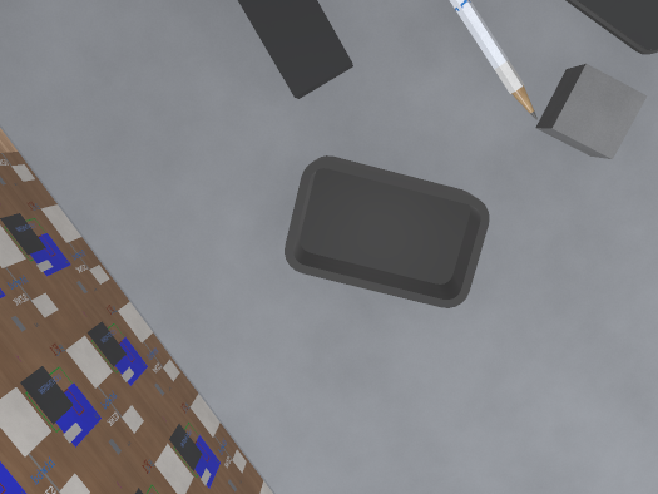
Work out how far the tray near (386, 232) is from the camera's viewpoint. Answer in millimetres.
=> 399 millimetres
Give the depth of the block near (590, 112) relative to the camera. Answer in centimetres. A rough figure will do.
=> 35 centimetres
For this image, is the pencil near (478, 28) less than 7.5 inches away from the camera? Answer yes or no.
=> no
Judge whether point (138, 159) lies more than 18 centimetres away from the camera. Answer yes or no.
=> yes
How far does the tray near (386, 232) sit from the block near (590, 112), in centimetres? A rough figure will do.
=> 13 centimetres
